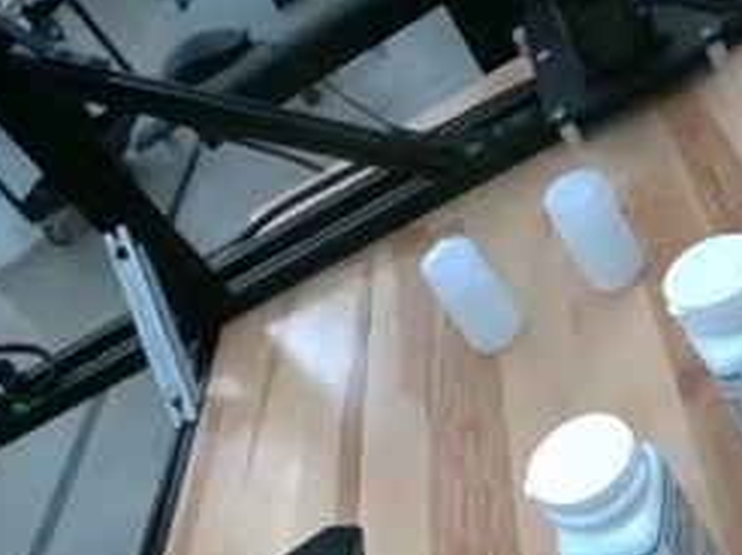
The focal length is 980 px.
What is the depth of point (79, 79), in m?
0.654
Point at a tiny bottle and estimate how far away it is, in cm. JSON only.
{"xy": [634, 544], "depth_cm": 32.8}
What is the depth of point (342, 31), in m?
1.043
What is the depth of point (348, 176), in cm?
82.2
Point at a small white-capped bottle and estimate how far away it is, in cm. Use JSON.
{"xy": [580, 200], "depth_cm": 50.5}
